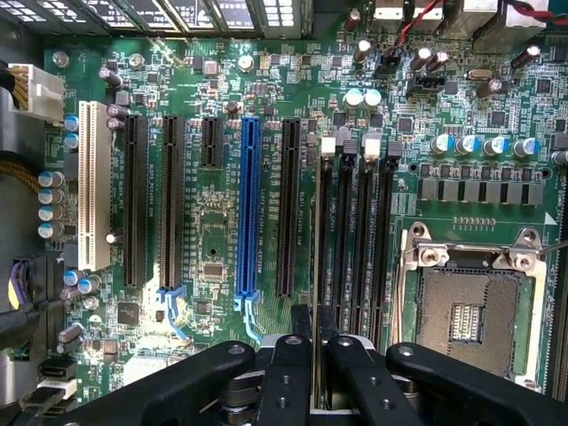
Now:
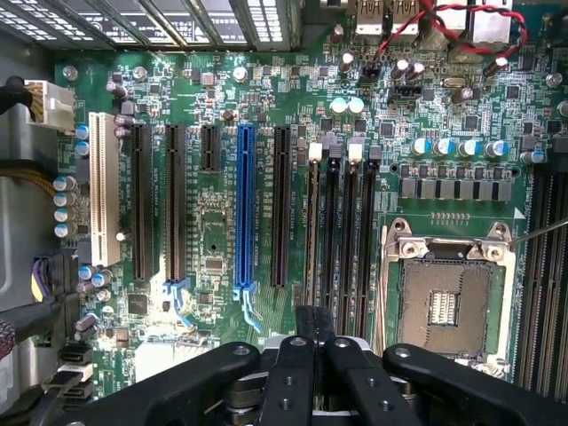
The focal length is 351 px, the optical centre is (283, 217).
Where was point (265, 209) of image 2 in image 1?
[271, 210]
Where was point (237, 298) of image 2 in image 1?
[238, 308]
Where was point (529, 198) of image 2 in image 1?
[561, 202]
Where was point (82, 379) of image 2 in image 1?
[65, 396]
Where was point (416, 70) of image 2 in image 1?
[440, 59]
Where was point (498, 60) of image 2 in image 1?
[530, 50]
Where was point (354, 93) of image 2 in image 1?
[370, 85]
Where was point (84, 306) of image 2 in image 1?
[69, 315]
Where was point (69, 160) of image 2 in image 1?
[57, 154]
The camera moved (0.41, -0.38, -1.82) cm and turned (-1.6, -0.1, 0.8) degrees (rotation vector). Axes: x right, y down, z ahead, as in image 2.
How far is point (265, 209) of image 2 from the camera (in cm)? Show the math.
Same point in image 1: (271, 210)
Lens distortion: small
Corrected for the turn = (271, 210) rotated by (1.6, 0.1, -0.8) degrees = (271, 200)
Disparity in y = 200 - 209 = -9 px, too small to triangulate
Depth by eye ~ 20.1 cm
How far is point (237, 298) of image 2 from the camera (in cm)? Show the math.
Same point in image 1: (238, 308)
Lens distortion: small
Corrected for the turn = (238, 308) rotated by (1.6, 0.1, -0.8) degrees = (240, 298)
Disparity in x = 240 - 237 = 3 px, too small to triangulate
Depth by eye ~ 19.4 cm
